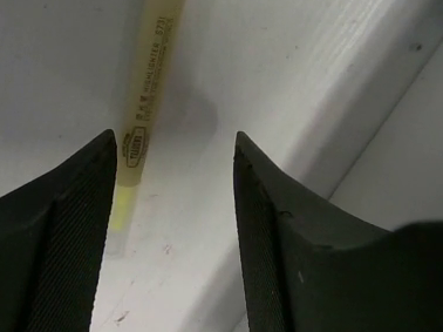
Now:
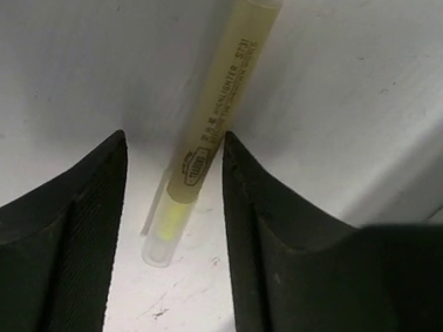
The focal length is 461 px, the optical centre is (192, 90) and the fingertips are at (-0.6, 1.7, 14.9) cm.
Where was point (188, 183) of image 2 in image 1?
[129, 165]
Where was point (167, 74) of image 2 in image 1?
[97, 62]
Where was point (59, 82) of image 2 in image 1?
out of view
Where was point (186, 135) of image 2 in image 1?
[123, 117]
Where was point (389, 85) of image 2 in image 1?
[292, 49]
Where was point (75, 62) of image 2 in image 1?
[10, 63]
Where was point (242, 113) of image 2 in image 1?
[169, 88]
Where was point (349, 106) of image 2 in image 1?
[263, 72]
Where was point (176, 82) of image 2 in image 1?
[106, 69]
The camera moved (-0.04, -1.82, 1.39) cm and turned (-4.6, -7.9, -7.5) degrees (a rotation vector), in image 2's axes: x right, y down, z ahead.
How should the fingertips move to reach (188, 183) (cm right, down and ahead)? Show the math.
Same point in image 1: (129, 165)
Lens distortion: small
Corrected for the turn = (129, 165) rotated by (4.6, 7.9, 7.5) degrees = (186, 122)
Shift in y = 122 - 183 = -61 px
Pixels from centre = 122 - 90 = 32 px
Depth = (focal length · move down - pixels from centre · move ahead) / shift = (461 · (-1.82) - 32 · 1.39) / (-61) = (-839.02 - 44.48) / (-61) = -883.5 / (-61) = 14.5 cm
Right of the camera = (x - centre x) · depth / focal length = (188 - 192) · 14.5 / 461 = -0.1 cm
Down from the camera = (y - centre y) · depth / focal length = (183 - 90) · 14.5 / 461 = 2.9 cm
Offset = (right, down, depth) - fingertips = (-0.1, 2.9, 14.5) - (-0.6, 1.7, 14.9) = (0.5, 1.2, -0.4) cm
Would the fingertips close on that exact spot? yes
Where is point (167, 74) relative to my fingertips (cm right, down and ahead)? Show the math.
Same point in image 1: (97, 62)
Lens distortion: small
Corrected for the turn = (97, 62) rotated by (4.6, 7.9, 7.5) degrees = (168, 18)
Shift in y = 18 - 74 = -56 px
Pixels from centre = 18 - 90 = -72 px
Depth = (focal length · move down - pixels from centre · move ahead) / shift = (461 · (-1.82) - (-72) · 1.39) / (-56) = (-839.02 - (-100.08)) / (-56) = -738.94 / (-56) = 13.2 cm
Right of the camera = (x - centre x) · depth / focal length = (167 - 192) · 13.2 / 461 = -0.7 cm
Down from the camera = (y - centre y) · depth / focal length = (74 - 90) · 13.2 / 461 = -0.5 cm
Offset = (right, down, depth) - fingertips = (-0.7, -0.5, 13.2) - (-0.6, 1.7, 14.9) = (-0.1, -2.2, -1.7) cm
Would the fingertips close on that exact spot? no
